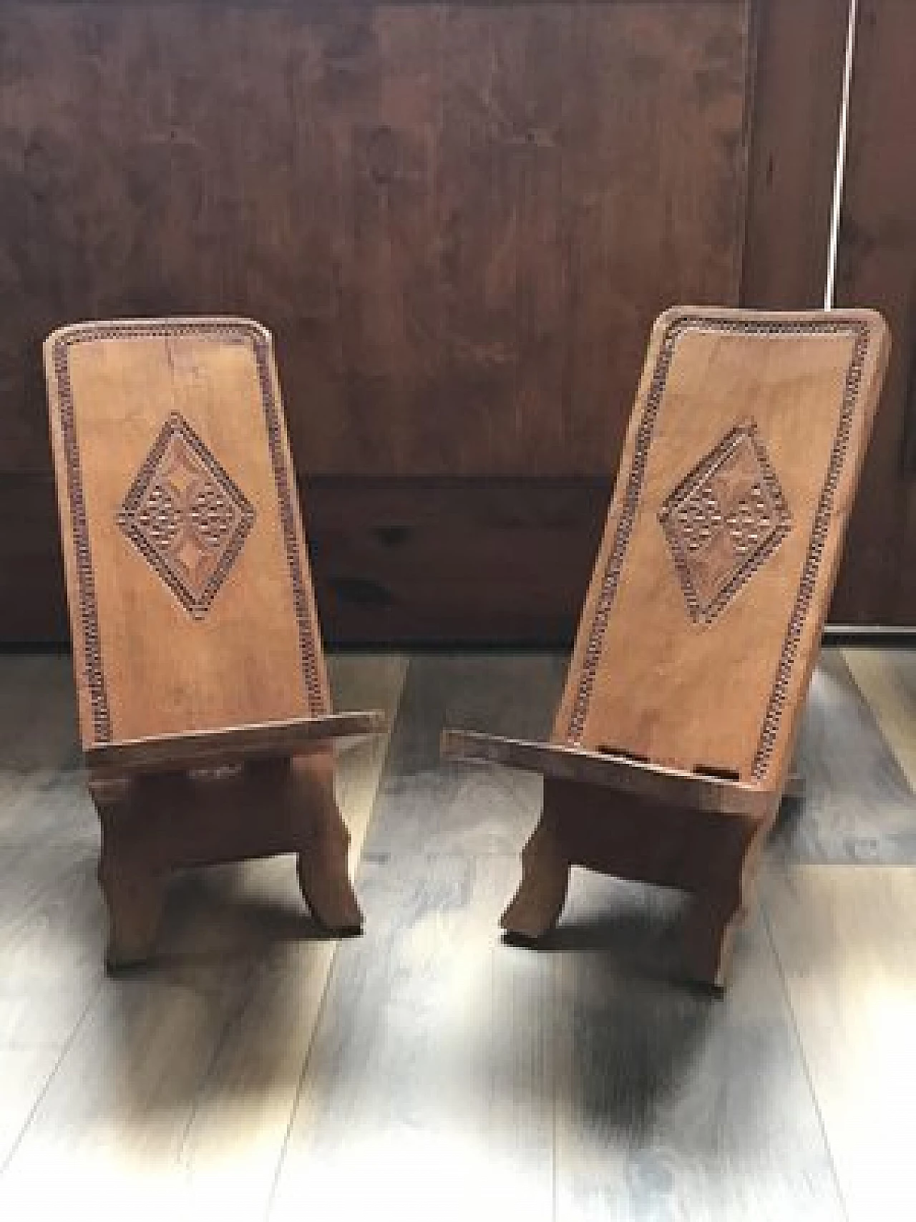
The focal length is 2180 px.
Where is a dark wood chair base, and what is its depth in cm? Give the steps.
Location: (220, 836)
Edge pixels: (100, 858), (342, 819)
Apparent size = sqrt((342 - 100)^2 + (858 - 819)^2) = 245 px
Physical size: about 18.6 cm
Distance = focal length * physical size / apparent size = 2180 * 18.6 / 245 = 165.5 cm
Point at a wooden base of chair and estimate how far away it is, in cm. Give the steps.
Location: (639, 858)
Edge pixels: (529, 843), (744, 883)
Apparent size = sqrt((744 - 529)^2 + (883 - 843)^2) = 219 px
Physical size: about 16.4 cm
Distance = focal length * physical size / apparent size = 2180 * 16.4 / 219 = 163.3 cm
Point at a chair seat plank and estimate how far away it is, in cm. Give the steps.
Location: (608, 771)
Edge pixels: (442, 739), (774, 803)
Apparent size = sqrt((774 - 442)^2 + (803 - 739)^2) = 338 px
Physical size: about 23.8 cm
Distance = focal length * physical size / apparent size = 2180 * 23.8 / 338 = 153.5 cm
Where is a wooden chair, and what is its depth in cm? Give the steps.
Location: (701, 613)
Edge pixels: (540, 935), (789, 314)
Apparent size = sqrt((789 - 540)^2 + (935 - 314)^2) = 669 px
Physical size: about 50.5 cm
Distance = focal length * physical size / apparent size = 2180 * 50.5 / 669 = 164.6 cm
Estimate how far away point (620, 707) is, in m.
1.656
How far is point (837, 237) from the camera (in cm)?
210.4
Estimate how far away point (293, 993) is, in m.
1.608
